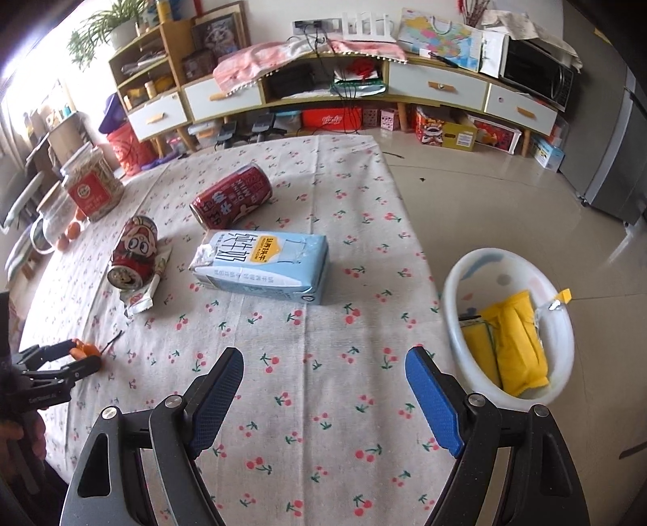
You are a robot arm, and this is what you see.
pixel (506, 300) distance from lens (cm):
25.5
relative depth pixel (503, 169) wrt pixel (476, 336) (cm):
62.1
camera depth of pixel (226, 474) (cm):
13.6
depth reading for pixel (227, 442) (cm):
15.0
pixel (211, 382) depth from viewpoint (cm):
8.1
Distance (pixel (226, 474), pixel (208, 361)) (cm):
9.6
estimated depth of pixel (208, 361) (cm):
18.7
